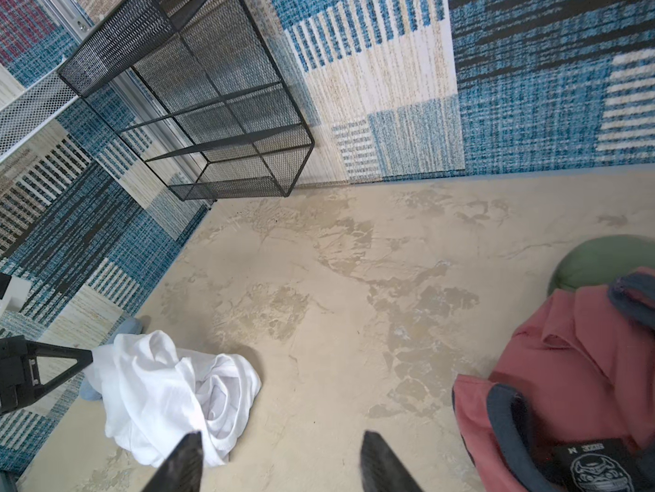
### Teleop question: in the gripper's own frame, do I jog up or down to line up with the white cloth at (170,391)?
Down.

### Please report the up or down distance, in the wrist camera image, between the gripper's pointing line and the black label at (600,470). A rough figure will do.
Down: 9 centimetres.

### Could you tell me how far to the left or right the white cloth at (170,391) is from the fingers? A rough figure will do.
Left: 14 centimetres.

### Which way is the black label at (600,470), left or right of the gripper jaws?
Right.

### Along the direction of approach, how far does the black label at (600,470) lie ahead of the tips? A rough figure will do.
5 centimetres.

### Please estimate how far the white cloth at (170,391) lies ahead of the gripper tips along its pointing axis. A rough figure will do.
23 centimetres.

